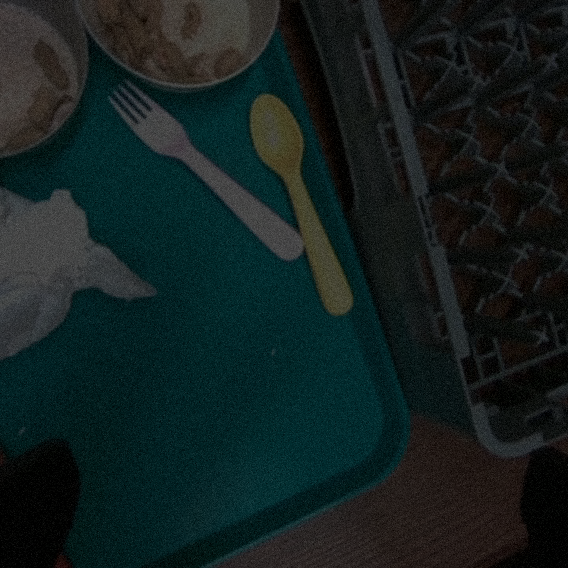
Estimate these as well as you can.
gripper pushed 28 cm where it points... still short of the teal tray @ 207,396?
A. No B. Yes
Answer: A
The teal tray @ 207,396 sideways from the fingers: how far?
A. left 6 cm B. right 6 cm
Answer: A
